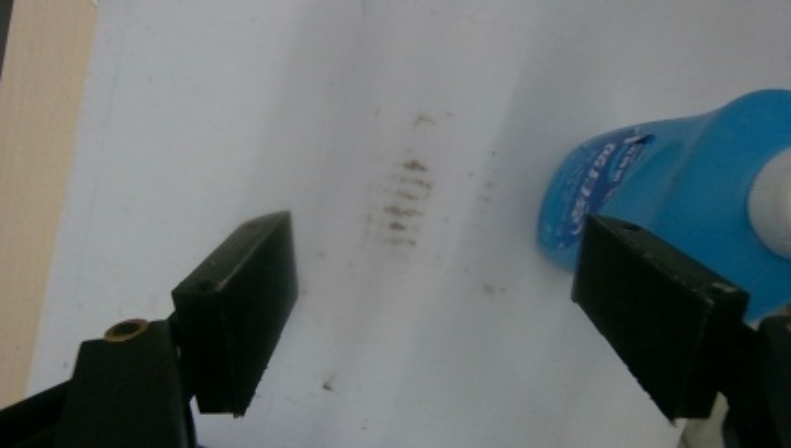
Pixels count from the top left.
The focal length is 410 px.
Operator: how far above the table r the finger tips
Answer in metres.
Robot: 0.181 m
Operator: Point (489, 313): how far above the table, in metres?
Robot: 0.000 m
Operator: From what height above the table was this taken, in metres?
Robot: 0.294 m
